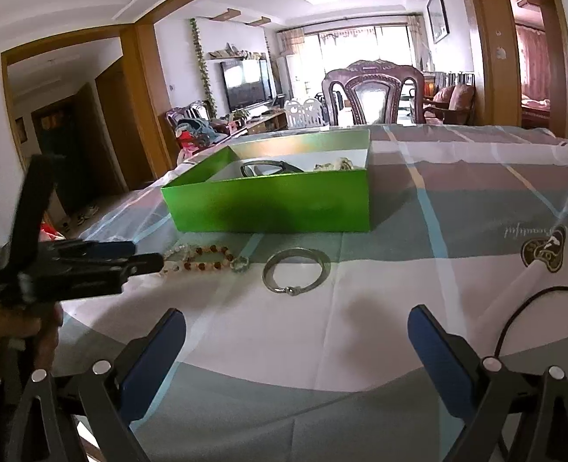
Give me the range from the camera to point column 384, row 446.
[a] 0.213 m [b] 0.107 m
b
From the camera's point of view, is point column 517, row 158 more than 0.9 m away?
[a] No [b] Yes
a
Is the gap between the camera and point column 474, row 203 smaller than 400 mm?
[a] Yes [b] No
a
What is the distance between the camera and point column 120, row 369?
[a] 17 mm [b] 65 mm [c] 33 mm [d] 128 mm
b
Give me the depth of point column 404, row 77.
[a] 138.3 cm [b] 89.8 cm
b
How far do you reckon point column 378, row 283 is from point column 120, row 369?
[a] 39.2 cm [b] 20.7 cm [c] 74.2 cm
b
